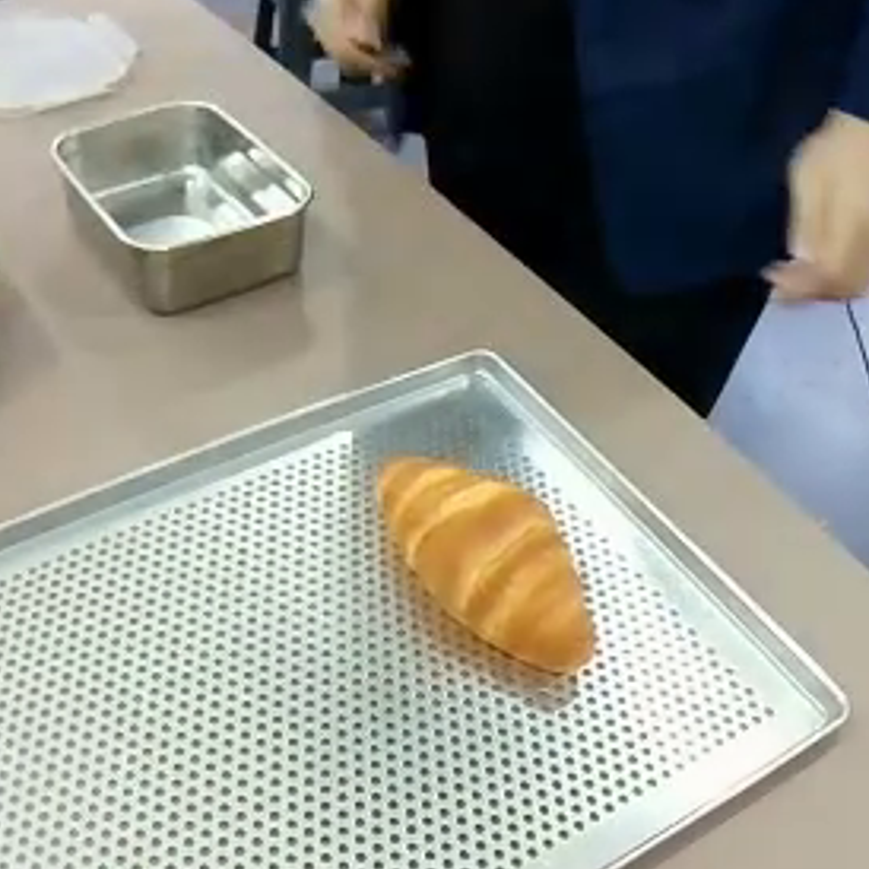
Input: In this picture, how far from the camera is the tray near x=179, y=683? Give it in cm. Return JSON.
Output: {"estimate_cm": 50.7}
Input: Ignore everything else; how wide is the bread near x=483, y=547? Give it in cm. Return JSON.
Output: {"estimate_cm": 6.3}
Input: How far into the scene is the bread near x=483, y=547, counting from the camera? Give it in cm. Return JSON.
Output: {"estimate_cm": 51.4}
